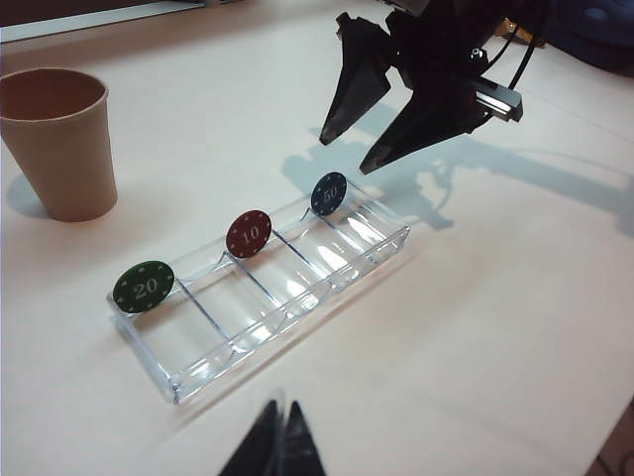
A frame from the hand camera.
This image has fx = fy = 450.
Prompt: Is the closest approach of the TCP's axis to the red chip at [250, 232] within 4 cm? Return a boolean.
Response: false

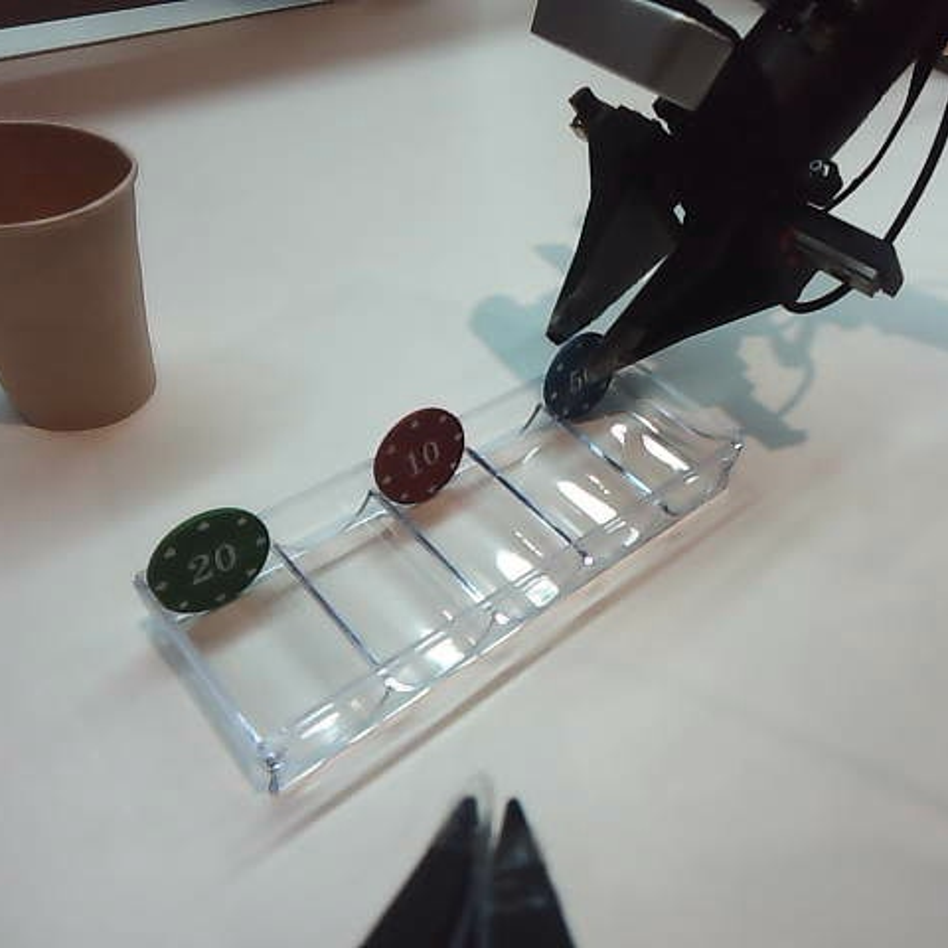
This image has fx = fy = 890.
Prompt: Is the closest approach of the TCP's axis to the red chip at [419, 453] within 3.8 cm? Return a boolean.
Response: false

